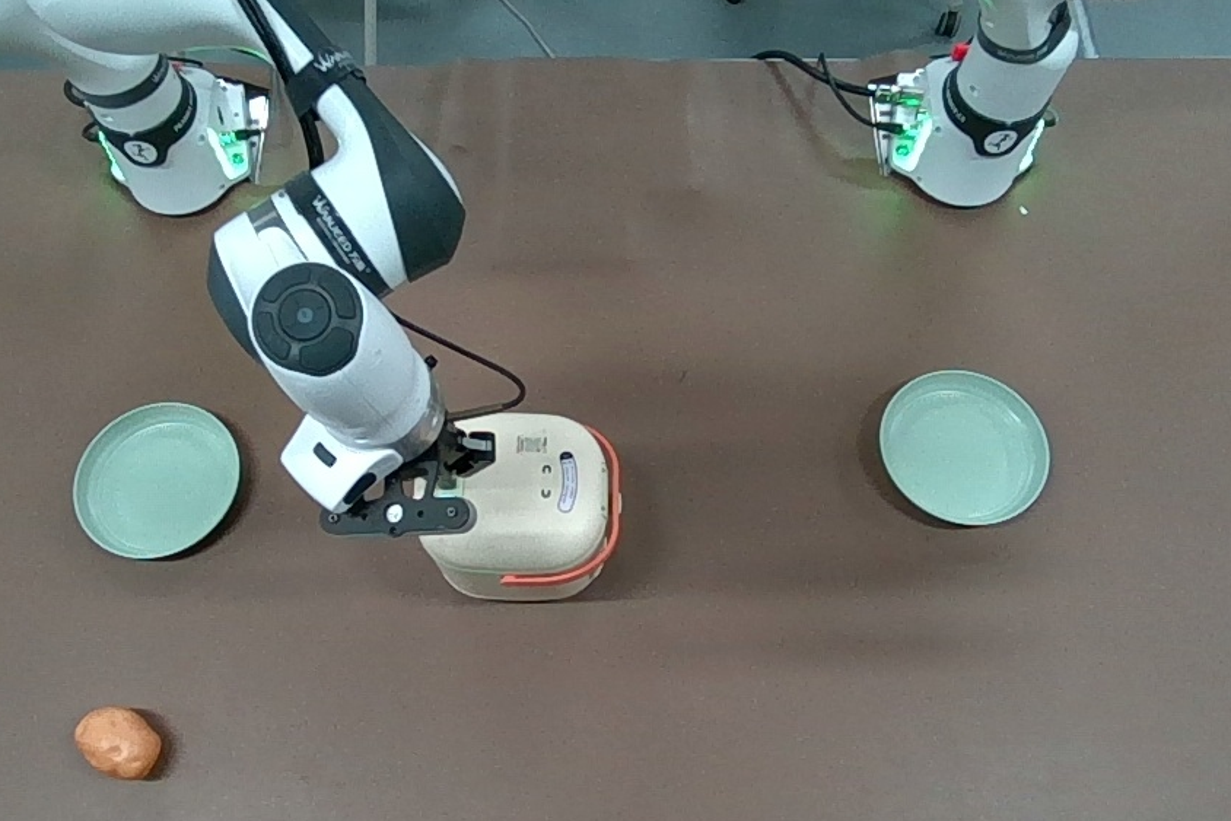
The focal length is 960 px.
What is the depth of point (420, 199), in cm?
63.9
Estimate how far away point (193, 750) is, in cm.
104.7
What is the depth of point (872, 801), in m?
1.012
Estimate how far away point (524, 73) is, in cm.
135.5
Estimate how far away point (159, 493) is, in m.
1.149
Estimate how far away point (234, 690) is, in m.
1.072
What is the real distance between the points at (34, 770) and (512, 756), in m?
0.520
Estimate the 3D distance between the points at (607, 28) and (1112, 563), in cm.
194.1
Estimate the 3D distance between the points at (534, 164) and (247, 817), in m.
0.890
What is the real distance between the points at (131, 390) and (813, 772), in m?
0.932
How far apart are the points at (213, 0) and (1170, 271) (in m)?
1.184
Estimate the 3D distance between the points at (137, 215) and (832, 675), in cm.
107.4
